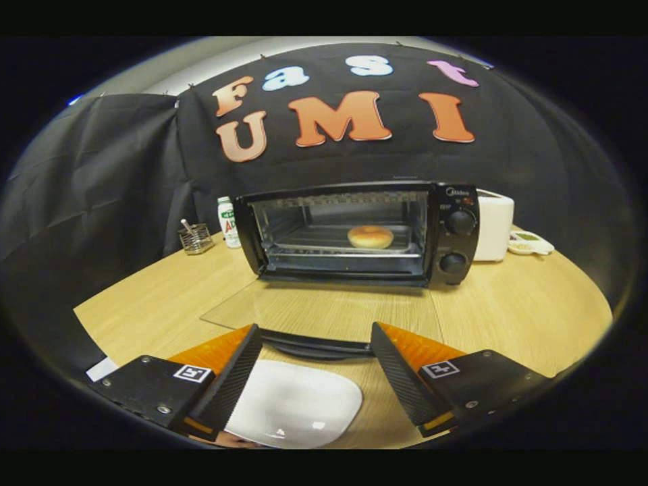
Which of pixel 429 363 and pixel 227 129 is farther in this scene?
pixel 227 129

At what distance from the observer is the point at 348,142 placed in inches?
29.06

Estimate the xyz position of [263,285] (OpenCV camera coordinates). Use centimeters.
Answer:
(-11.5, 9.2, 39.6)

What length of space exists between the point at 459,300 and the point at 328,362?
0.21 metres

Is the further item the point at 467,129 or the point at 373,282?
the point at 467,129

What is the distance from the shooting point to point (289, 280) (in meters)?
0.37

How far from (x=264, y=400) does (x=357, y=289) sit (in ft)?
0.80

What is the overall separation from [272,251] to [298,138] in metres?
0.64

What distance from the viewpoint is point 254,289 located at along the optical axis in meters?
0.38

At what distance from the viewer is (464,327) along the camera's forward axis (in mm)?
213

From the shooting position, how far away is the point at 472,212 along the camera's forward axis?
0.22 meters

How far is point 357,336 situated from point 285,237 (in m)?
0.26

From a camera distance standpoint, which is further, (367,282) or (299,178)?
(299,178)

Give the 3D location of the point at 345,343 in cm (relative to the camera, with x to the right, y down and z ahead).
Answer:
(2.2, 11.2, 19.1)

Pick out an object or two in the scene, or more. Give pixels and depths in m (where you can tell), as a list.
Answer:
- black toaster oven (446, 233): 0.247 m
- wooden table (518, 304)
- green label (227, 221): 0.638 m
- small wire holder (195, 237)
- white appliance (494, 226): 0.317 m
- round golden bun (370, 236): 0.335 m

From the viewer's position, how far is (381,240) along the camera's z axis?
329mm

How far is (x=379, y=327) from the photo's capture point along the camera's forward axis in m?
0.14

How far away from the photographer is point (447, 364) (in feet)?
0.23
